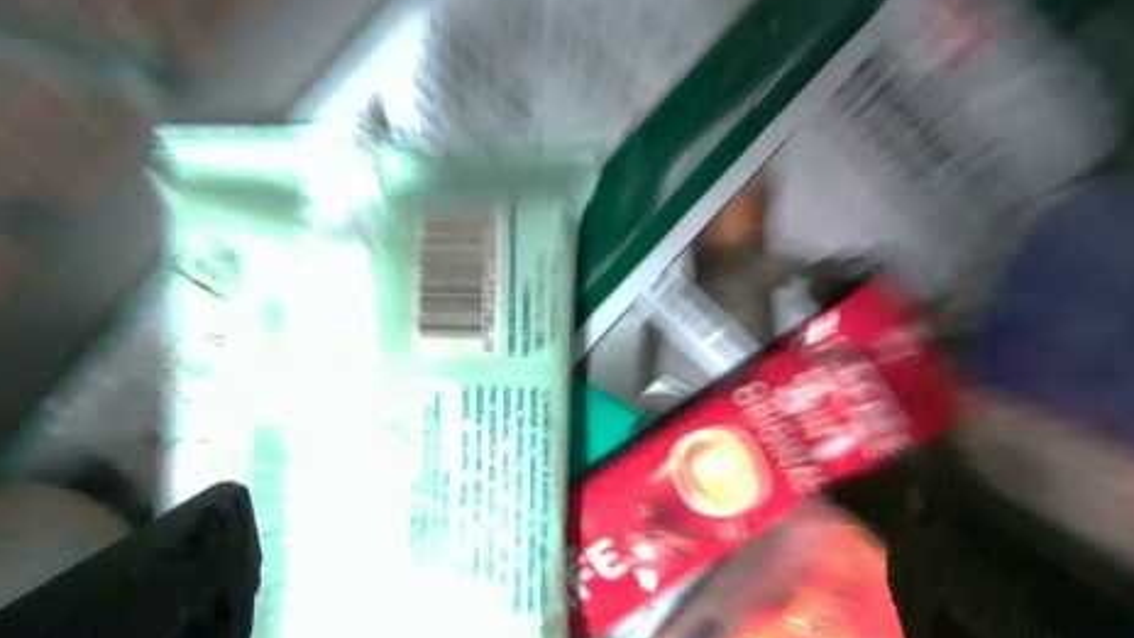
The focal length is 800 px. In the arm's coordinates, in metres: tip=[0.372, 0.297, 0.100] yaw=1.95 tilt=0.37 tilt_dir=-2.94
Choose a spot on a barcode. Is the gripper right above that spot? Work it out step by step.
Barcode: pixel (455, 270)
Where the gripper would land: (545, 381)
Offset right in the picture ≈ -0.018 m
Offset up in the picture ≈ 0.022 m
Picture right, in the arm's axes = (cos(yaw), sin(yaw)) = (cos(1.95), sin(1.95)) = (-0.370, 0.929)
Picture up, in the arm's axes = (-sin(yaw), cos(yaw)) = (-0.929, -0.370)
Move = offset right × picture right + offset up × picture up = -0.018 × (-0.370, 0.929) + 0.022 × (-0.929, -0.370) = (-0.014, -0.025) m
Target = tip + move = (0.372, 0.297) + (-0.014, -0.025) = (0.358, 0.272) m
Length of the move = √((-0.014)² + (-0.025)²) = 0.029 m
Lined up (within 0.02 m)? 0.029 ≥ 0.02, so no
